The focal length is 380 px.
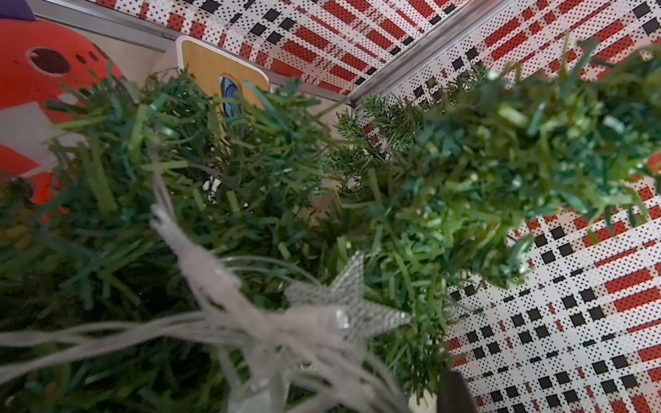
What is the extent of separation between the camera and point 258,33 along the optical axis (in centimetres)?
64.2

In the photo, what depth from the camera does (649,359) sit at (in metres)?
0.537

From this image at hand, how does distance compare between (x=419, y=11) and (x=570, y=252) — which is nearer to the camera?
(x=570, y=252)

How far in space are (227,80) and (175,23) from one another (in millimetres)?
151

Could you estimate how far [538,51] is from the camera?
2.042ft

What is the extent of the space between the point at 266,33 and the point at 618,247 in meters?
0.671

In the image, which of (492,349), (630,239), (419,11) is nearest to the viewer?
(630,239)

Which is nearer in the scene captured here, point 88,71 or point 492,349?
point 88,71

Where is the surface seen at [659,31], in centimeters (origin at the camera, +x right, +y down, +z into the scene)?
(52.3, -26.3, 49.7)

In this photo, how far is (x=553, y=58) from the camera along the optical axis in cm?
60.6

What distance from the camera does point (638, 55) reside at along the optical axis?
0.075 m

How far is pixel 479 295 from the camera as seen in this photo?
0.724 metres

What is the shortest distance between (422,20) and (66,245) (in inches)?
27.85

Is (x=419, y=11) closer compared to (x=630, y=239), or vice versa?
(x=630, y=239)

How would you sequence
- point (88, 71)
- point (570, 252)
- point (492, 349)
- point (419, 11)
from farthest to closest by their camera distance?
point (492, 349), point (419, 11), point (570, 252), point (88, 71)

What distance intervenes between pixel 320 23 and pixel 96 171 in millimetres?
588

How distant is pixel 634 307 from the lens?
0.547 metres

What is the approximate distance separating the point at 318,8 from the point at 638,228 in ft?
2.042

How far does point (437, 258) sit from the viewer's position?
5.12 inches

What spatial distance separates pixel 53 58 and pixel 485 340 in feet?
2.385

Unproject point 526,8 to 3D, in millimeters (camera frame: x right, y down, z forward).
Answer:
(363, -347, 633)

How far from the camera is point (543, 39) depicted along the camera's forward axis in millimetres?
615

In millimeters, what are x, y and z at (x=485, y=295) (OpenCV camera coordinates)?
(306, 164, 715)
